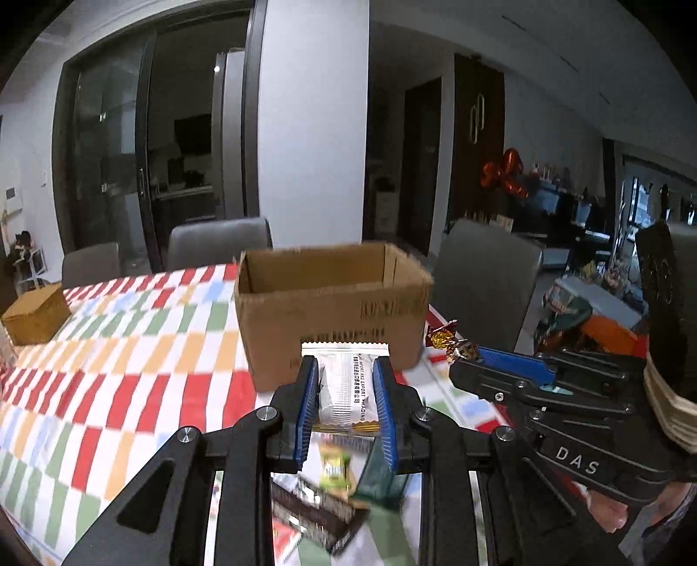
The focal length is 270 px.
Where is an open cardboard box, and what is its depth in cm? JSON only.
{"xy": [331, 305], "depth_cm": 29.0}
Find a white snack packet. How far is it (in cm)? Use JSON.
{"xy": [344, 388], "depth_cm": 11.3}
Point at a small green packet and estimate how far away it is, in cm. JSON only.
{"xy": [336, 470], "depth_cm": 23.3}
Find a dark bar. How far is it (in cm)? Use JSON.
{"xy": [318, 514], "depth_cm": 18.9}
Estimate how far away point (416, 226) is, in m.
3.229
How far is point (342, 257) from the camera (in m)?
0.422
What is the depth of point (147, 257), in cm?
143.8
